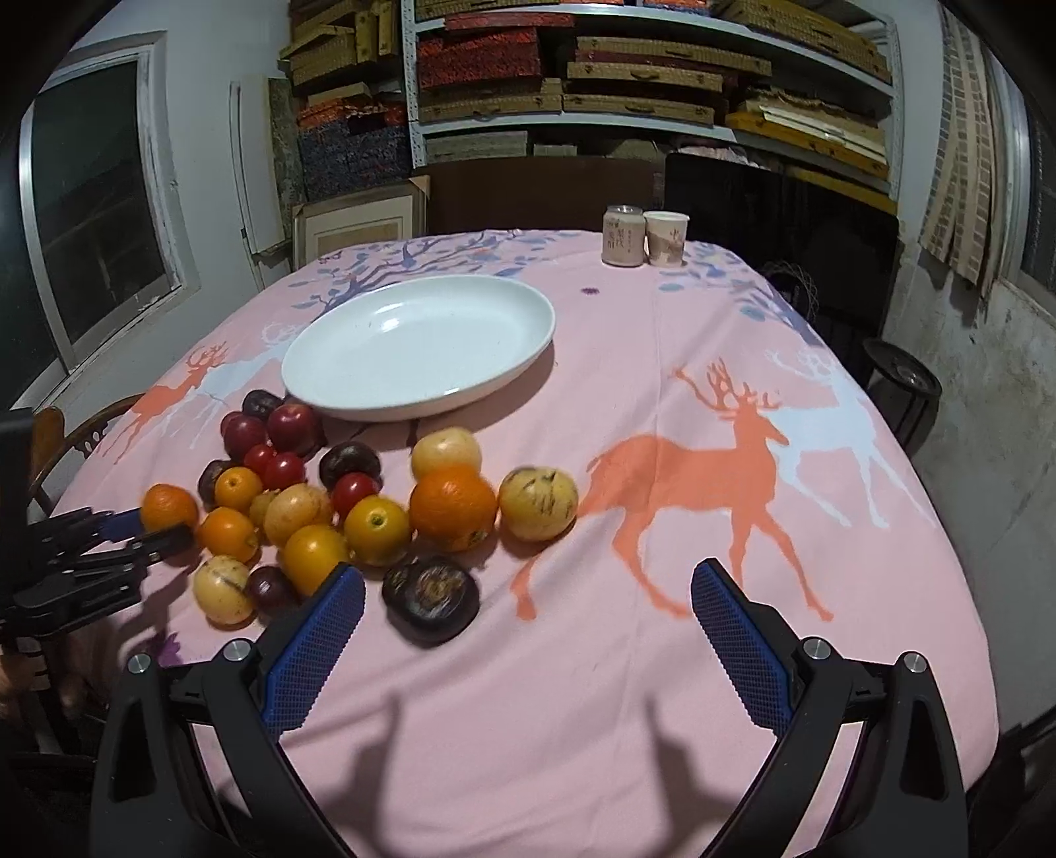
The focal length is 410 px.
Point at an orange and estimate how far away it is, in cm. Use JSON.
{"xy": [453, 501], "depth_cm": 19.2}
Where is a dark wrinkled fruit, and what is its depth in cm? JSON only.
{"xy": [206, 484], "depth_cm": 22.7}
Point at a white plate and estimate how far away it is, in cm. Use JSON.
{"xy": [408, 350], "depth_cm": 37.2}
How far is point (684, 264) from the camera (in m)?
0.568
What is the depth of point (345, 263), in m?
0.661
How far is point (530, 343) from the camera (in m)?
0.348
